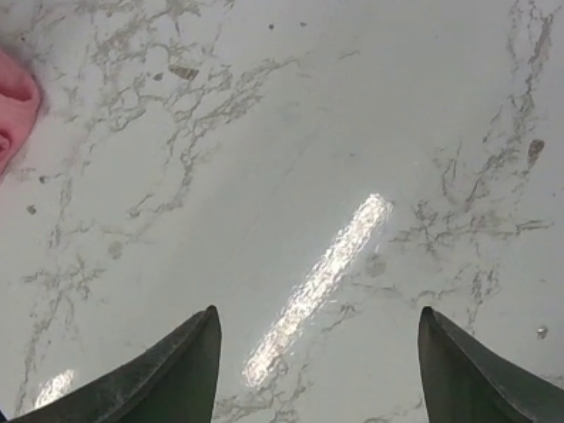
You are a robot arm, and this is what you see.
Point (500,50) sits 11.9 inches from the camera.
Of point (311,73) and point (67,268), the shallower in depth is point (311,73).
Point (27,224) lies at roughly 17.8 inches from the camera.
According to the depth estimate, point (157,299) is 15.2 inches from the camera.
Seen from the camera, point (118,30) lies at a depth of 17.0 inches.
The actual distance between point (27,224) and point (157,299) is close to 5.5 inches.
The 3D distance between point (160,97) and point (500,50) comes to 9.0 inches.
